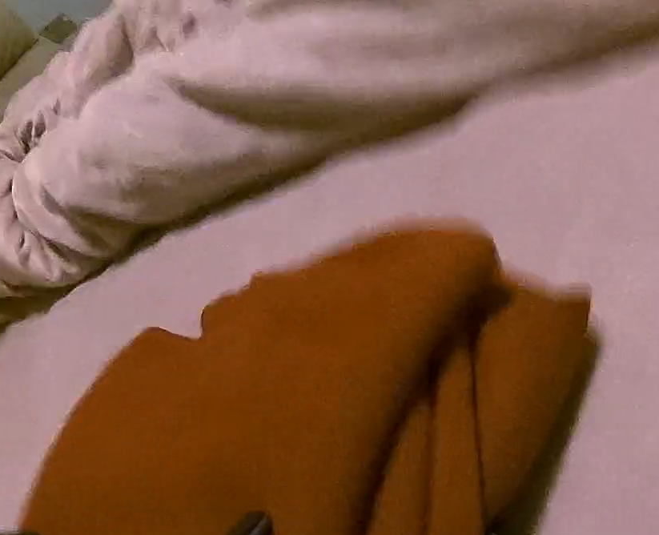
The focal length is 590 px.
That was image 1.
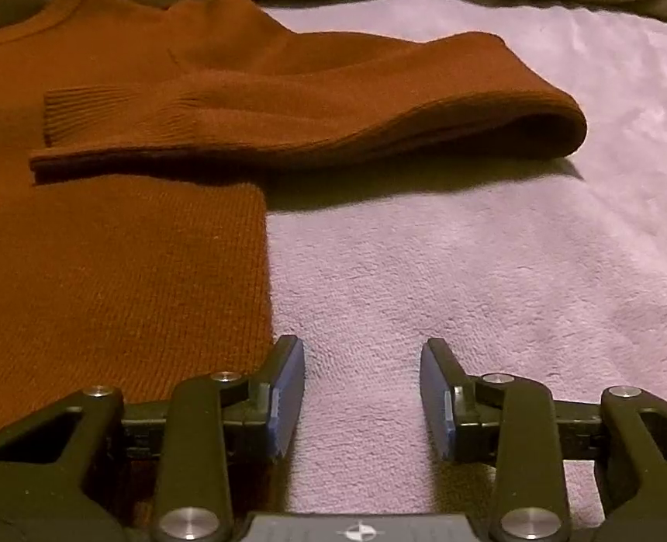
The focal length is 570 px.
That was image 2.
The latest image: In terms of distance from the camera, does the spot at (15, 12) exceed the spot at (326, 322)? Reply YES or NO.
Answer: YES
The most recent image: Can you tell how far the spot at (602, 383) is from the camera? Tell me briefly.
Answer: Maybe 6.0 in.
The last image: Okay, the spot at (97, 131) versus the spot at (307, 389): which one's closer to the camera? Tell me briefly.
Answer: The spot at (307, 389) is closer to the camera.
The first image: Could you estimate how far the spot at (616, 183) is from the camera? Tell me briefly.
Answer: Looks like 9.1 in.
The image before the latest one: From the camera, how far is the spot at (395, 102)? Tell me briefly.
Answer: That's 13.6 in.
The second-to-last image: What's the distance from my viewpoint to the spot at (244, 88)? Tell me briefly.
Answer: The camera is 15.8 in from the spot at (244, 88).
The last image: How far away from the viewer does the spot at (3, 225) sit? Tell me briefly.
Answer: It's 7.4 in away.
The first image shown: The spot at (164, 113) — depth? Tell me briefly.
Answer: It's 18.0 in away.
